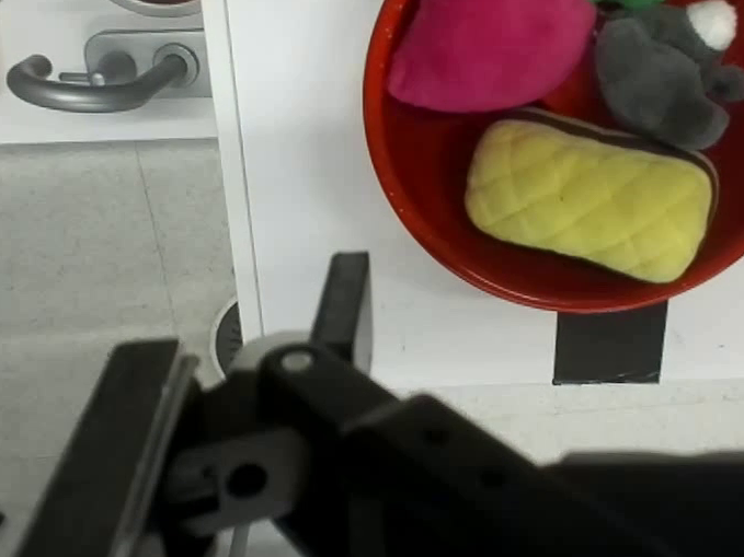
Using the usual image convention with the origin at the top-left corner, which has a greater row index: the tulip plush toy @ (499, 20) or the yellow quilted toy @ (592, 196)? the yellow quilted toy
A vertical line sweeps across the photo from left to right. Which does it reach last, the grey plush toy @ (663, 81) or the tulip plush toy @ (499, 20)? the grey plush toy
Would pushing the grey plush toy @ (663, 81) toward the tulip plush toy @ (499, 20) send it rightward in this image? no
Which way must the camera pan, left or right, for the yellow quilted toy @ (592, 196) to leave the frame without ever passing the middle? left
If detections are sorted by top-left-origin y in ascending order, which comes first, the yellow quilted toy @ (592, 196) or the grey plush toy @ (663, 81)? the grey plush toy
